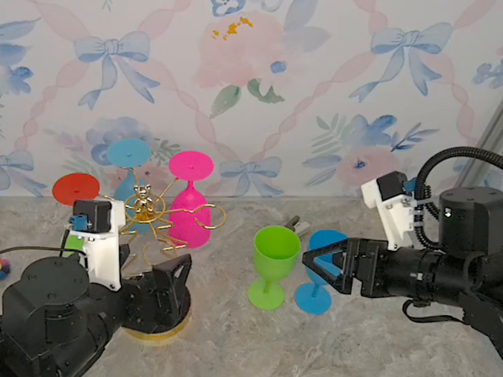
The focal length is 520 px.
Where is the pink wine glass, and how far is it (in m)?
(190, 211), 0.809 m
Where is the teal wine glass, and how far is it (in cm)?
(128, 154), 88.1 cm
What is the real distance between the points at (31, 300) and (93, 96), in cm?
73.5
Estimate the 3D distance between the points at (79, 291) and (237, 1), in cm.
70.9
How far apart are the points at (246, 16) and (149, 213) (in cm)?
42.3
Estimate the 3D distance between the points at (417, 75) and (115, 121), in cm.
61.6
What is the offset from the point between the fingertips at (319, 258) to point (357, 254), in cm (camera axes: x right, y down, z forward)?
1.9, -0.5, -9.5
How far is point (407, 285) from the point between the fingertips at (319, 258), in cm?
13.1
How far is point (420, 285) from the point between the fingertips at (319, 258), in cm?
14.4
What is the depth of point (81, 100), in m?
1.065
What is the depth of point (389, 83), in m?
1.039
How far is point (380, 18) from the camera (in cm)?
93.8
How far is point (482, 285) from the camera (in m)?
0.503
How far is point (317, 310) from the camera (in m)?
1.047
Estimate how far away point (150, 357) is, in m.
0.977
